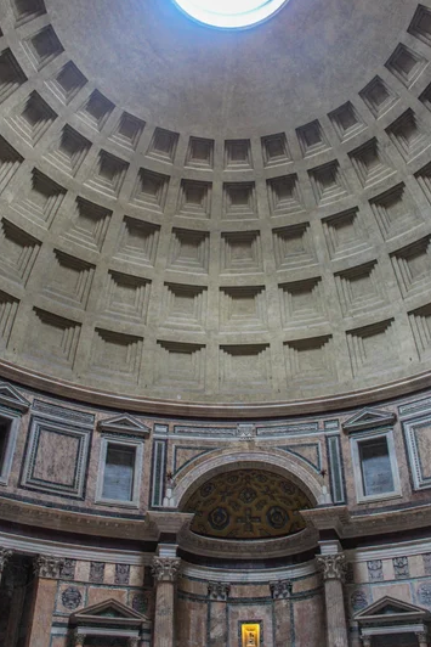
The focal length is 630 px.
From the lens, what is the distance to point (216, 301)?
26.1m

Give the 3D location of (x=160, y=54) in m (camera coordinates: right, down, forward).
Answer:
(-2.02, -9.94, 23.47)

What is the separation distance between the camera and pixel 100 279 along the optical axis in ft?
81.8

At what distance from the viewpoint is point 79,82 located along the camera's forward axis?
23.1 metres

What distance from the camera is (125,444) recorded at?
74.2 feet

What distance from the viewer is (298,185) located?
25.3 meters

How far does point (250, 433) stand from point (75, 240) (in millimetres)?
10001

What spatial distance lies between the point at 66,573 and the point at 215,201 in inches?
582

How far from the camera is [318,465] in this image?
72.6ft

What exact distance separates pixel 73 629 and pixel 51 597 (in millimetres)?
1123

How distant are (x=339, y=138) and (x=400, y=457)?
12.1 m

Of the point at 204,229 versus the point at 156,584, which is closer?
the point at 156,584

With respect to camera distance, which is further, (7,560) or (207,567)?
(207,567)

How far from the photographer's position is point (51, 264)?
24.2 meters

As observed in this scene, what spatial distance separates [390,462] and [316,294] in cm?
739

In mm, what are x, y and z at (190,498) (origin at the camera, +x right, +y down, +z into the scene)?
(-894, 6111, 22214)

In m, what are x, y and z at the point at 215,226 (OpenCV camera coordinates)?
(0.00, -3.95, 25.95)

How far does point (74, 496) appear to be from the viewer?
20.9 metres

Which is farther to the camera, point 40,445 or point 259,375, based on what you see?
point 259,375

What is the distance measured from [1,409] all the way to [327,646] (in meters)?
12.6

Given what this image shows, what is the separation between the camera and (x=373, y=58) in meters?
22.7
